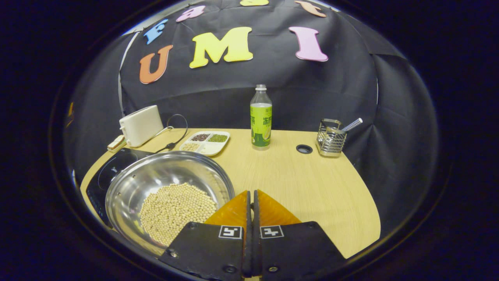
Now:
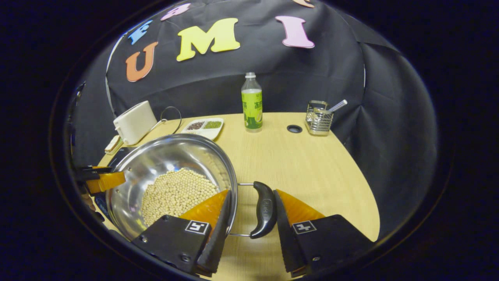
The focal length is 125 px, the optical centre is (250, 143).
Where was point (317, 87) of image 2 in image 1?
[329, 104]
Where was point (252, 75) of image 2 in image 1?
[263, 88]
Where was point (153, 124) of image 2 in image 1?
[158, 129]
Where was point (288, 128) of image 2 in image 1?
[297, 147]
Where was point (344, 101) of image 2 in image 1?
[360, 120]
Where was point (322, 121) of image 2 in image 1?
[334, 141]
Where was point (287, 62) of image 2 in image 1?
[299, 76]
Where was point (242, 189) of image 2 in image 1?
hidden
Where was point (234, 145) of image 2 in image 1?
[237, 162]
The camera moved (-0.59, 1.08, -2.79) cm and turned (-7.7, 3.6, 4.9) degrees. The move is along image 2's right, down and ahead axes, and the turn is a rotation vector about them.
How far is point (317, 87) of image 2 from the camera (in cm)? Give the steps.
In image 1: (329, 104)
Lens distortion: too large to triangulate
Estimated depth ≈ 54.9 cm
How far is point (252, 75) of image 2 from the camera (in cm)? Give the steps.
In image 1: (263, 88)
Lens distortion: too large to triangulate
Estimated depth ≈ 30.5 cm
